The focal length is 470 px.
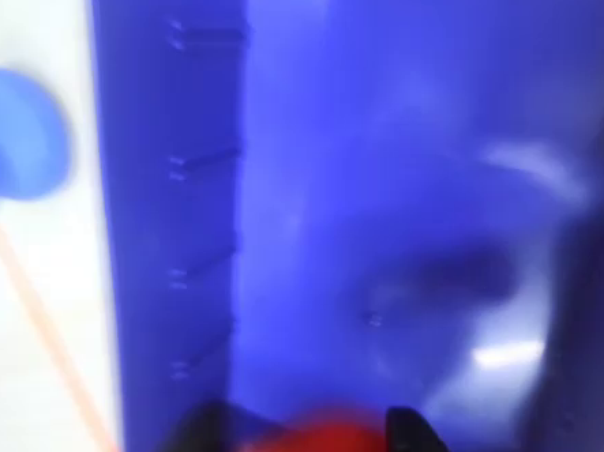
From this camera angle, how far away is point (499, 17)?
0.129m

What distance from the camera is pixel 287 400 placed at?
17.5 cm

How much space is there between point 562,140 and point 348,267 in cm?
7.0

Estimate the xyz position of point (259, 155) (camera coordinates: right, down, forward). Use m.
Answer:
(-0.014, -0.023, 0.161)

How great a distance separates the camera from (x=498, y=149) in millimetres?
133

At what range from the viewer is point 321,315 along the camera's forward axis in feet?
0.537

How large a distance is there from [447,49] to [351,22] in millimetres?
29

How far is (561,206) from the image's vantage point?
0.423 feet

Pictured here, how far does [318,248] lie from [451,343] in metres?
0.053

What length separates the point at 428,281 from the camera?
5.77 inches

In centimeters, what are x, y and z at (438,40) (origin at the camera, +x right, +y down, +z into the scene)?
(3.7, -5.0, 13.5)

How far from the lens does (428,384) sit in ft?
0.495

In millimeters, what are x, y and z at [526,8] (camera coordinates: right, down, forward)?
(57, -54, 127)

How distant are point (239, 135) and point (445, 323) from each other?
0.090 meters

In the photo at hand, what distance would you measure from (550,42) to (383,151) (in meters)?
0.049

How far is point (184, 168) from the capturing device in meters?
0.139

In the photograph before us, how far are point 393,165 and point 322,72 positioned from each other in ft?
0.116

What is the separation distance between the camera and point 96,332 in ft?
0.722
